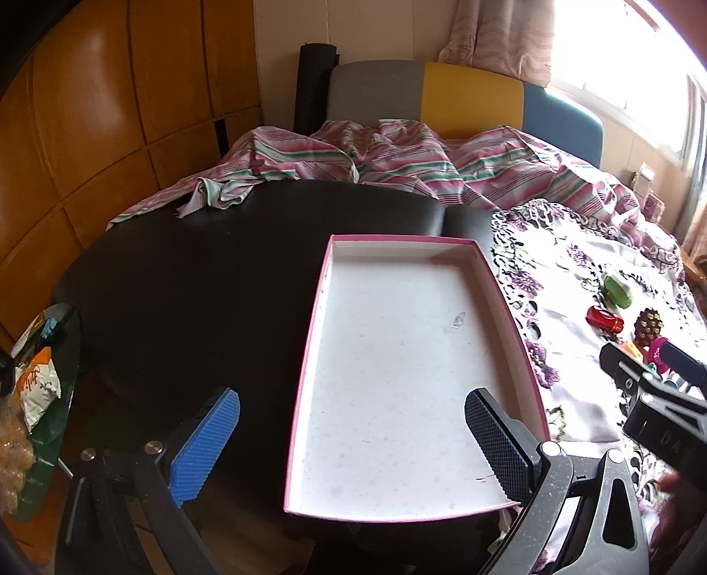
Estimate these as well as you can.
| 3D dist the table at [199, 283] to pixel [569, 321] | 19.7 in |
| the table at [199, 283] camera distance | 13.1 in |
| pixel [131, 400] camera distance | 8.2 in |
